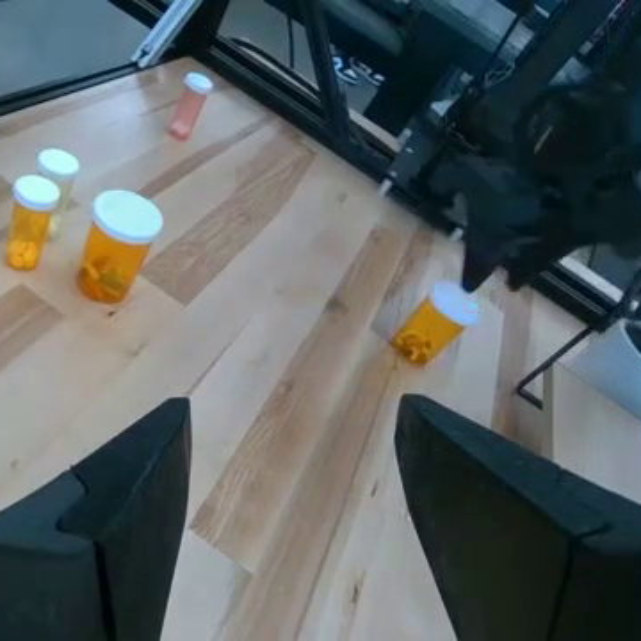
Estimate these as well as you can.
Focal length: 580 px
- To grasp the white cap located at (x=125, y=214), what opening width is needed?
- The white cap located at (x=125, y=214) is approximately 0.045 metres in width.
- Measure the small pink bottle located at (x=196, y=82) to the white cap located at (x=125, y=214), straight line.
- The straight-line distance between the small pink bottle located at (x=196, y=82) and the white cap located at (x=125, y=214) is 0.269 metres.
- What's the distance from my viewpoint to the white cap located at (x=125, y=214)?
- The white cap located at (x=125, y=214) appears at a camera distance of 0.363 metres.
